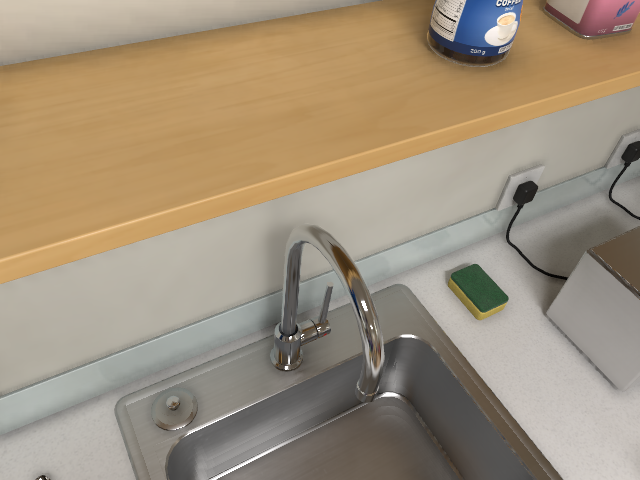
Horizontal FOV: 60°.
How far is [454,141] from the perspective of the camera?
1.516 ft

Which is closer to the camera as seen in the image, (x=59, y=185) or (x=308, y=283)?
(x=59, y=185)

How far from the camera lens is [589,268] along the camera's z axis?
87.8cm

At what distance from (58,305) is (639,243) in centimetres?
86.0

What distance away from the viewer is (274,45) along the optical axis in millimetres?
514

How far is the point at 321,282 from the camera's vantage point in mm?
925

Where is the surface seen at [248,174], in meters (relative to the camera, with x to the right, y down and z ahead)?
(-0.050, -0.046, 0.388)

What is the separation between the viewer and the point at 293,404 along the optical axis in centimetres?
91.2

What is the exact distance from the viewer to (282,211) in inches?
29.93

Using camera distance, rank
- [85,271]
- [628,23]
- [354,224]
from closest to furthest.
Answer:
[628,23] → [85,271] → [354,224]

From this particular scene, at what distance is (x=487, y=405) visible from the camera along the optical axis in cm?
87.3

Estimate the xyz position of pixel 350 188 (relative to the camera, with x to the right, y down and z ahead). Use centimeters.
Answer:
(4.4, -7.5, 80.1)

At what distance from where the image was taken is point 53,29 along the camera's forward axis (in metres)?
0.458

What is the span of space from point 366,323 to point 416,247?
1.512 feet

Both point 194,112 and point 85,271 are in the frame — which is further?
point 85,271

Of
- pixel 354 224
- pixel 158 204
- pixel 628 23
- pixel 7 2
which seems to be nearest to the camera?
pixel 158 204

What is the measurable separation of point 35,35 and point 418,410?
2.839ft

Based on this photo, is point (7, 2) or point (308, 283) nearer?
point (7, 2)

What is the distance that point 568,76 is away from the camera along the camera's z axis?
0.519 m

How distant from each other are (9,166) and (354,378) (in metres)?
0.712

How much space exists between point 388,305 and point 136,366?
17.16 inches

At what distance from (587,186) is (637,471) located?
0.604 metres

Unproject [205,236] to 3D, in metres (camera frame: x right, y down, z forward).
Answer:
(-0.149, -0.005, 0.718)
